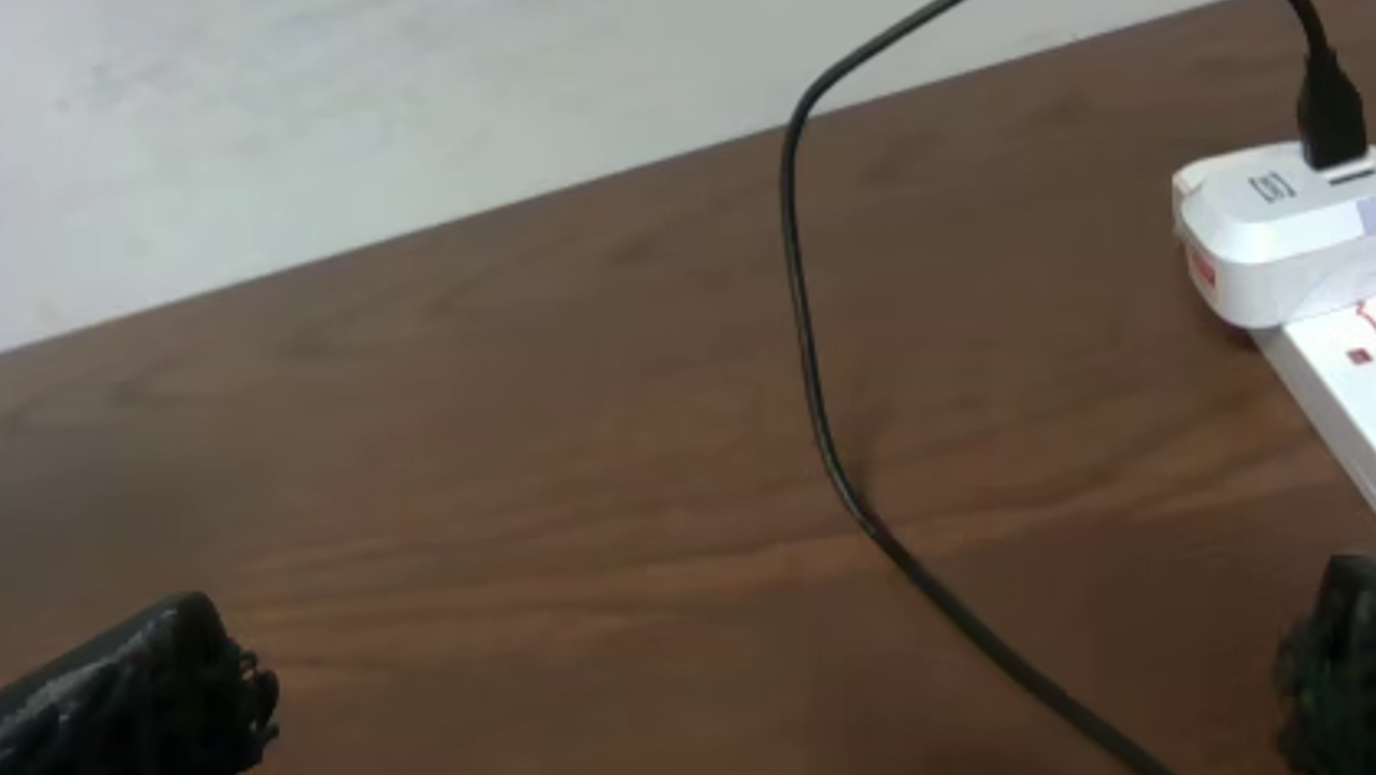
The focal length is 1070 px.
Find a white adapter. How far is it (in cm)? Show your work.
Position in the image: (1302, 238)
Edge pixels: (1295, 144), (1335, 307)
Size in pixels = sqrt((1335 - 1295)^2 + (307 - 144)^2) = 168 px
Actual size ≈ 5.1 cm
Depth = focal length * actual size / size in pixels = 1070 * 5.1 / 168 = 32.5 cm
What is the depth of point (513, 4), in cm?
57.2
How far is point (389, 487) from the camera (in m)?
0.44
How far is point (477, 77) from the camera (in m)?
0.59
